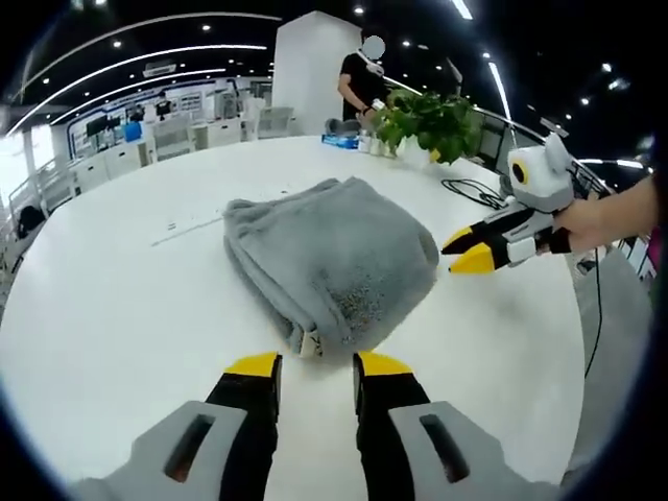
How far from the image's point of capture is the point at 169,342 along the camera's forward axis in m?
0.136

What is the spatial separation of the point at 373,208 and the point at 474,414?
20.0 centimetres

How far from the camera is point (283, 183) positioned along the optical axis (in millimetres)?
418

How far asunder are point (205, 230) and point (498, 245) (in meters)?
0.350

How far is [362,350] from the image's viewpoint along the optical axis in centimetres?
15.5

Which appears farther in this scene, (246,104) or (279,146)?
(246,104)

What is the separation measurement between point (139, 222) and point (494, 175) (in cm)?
167.4

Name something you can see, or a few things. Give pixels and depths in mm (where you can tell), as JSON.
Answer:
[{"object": "black cable", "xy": [475, 193]}, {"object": "potted plant", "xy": [428, 115], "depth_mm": 515}, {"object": "grey towel", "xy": [329, 261], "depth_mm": 157}, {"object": "white round table", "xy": [104, 303]}]

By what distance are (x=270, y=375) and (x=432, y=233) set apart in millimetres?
314

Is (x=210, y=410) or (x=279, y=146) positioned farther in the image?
(x=279, y=146)

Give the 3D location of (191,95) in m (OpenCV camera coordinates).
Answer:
(-3.437, -4.038, 3.752)

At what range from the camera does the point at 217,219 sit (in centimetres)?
28.9

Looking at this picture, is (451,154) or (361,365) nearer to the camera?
(361,365)

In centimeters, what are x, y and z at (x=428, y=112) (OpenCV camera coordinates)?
(30.6, -42.4, 51.0)

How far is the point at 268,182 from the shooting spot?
1.370ft

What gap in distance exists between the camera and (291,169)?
0.495 m

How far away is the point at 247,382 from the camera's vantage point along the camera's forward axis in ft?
0.244

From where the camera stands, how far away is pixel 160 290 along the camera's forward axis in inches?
6.94
